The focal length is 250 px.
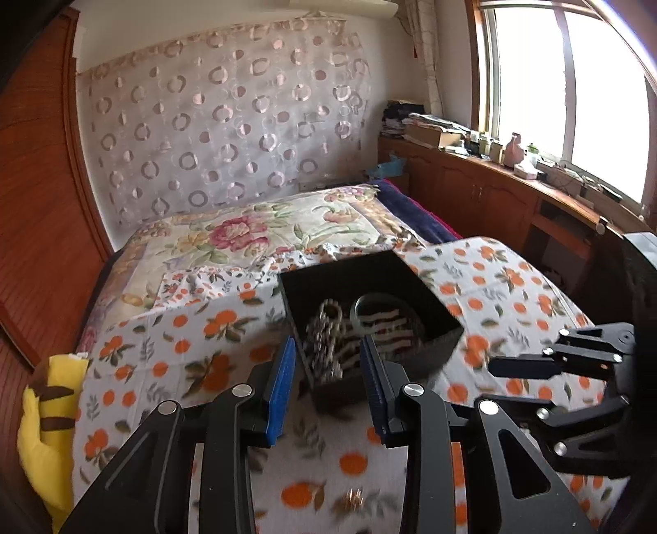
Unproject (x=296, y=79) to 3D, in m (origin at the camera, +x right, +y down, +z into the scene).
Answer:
(-0.238, -1.511, 1.464)

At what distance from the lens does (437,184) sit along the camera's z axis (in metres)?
1.537

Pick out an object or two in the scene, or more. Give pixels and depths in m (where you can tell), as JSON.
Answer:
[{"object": "yellow plush", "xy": [45, 431]}, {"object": "pale green bangle", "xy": [370, 307]}, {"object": "cluttered wooden cabinet", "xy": [492, 185], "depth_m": 1.129}, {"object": "black open box", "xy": [431, 353], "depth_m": 0.177}, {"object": "orange-print cloth", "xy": [164, 369], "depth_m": 0.215}, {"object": "floral quilt", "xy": [246, 234], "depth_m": 1.010}]

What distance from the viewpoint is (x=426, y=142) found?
1522 millimetres

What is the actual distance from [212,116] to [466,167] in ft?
5.793

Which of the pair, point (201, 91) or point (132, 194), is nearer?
point (201, 91)

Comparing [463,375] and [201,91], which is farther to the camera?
[201,91]

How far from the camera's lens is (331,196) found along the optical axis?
1.277 metres

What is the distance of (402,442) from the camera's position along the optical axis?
64 millimetres

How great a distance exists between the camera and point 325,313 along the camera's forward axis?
0.261 metres

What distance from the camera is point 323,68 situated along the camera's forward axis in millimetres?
1457

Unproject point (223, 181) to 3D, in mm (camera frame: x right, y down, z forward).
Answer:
(-818, -769, 1754)

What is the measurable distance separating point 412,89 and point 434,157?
886mm

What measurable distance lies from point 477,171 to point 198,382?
1.581 m

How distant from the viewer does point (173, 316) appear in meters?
0.277

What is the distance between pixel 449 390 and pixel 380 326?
8.8 cm

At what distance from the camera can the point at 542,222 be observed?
0.890 metres
